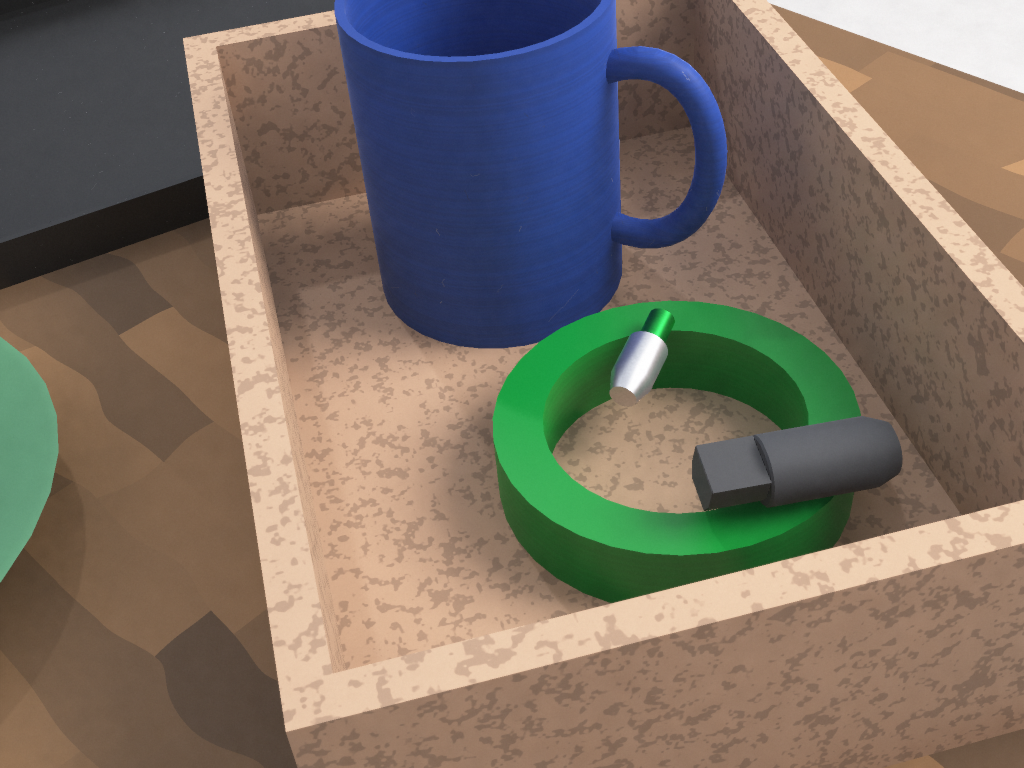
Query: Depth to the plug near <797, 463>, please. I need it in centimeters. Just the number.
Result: 34.7
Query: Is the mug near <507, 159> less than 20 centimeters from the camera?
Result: Nope
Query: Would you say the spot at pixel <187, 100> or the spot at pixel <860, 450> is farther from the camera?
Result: spot at pixel <187, 100>
